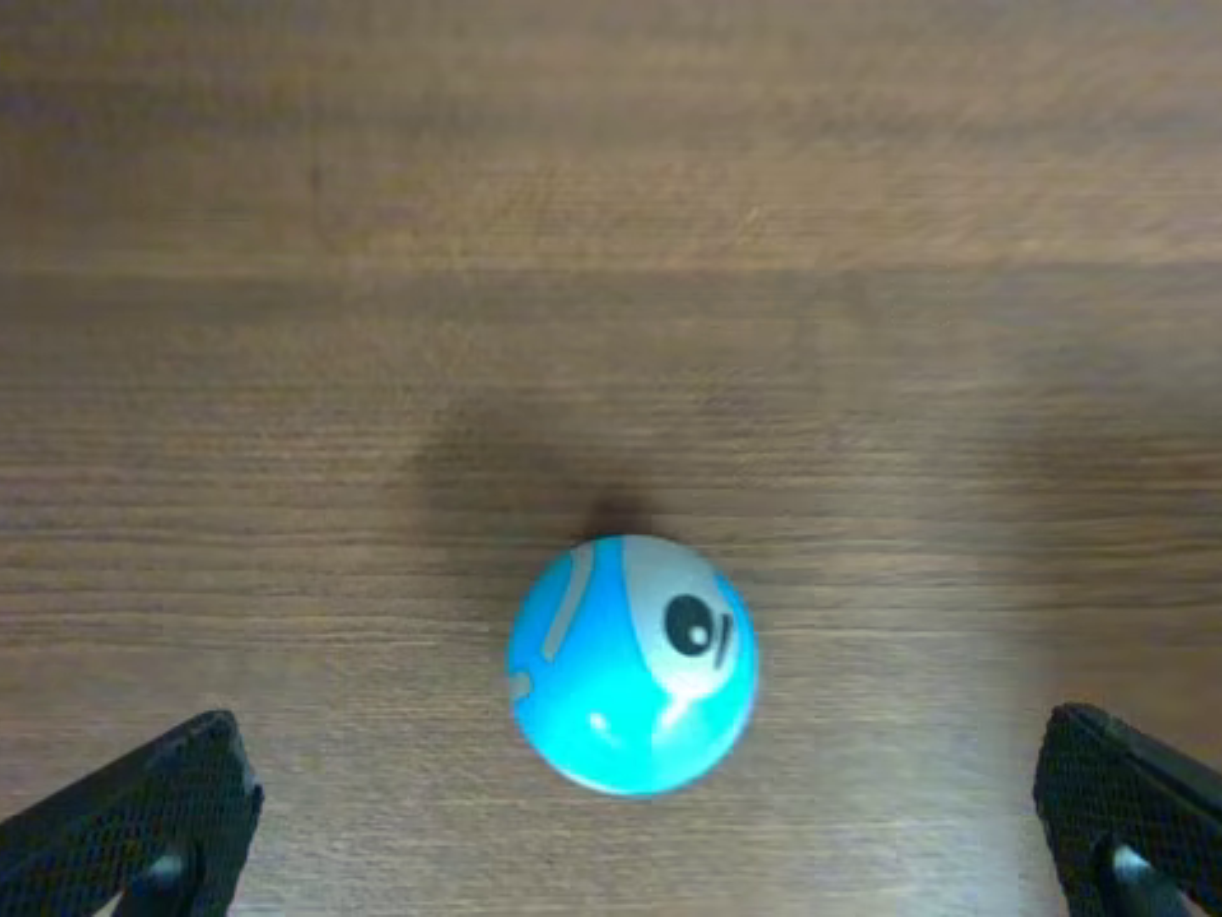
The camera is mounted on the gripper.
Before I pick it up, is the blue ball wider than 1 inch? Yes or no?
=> Yes
